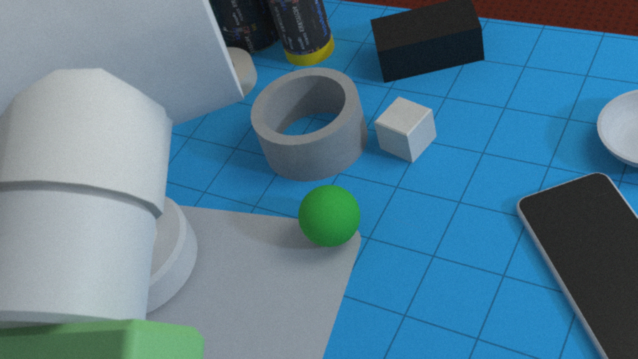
Is the cube at column 405, row 129 farther from the camera than the spot at column 172, row 347? Reply YES or NO.
YES
please estimate depth for the ball at column 329, row 216
Use a full sentence.
From the look of it, the ball at column 329, row 216 is 0.590 m from the camera.
Tell me: the block at column 428, row 39 or the spot at column 10, row 305, which is nearer the camera? Use a full sentence.
The block at column 428, row 39 and the spot at column 10, row 305 differ in depth, and the closer of them is the spot at column 10, row 305.
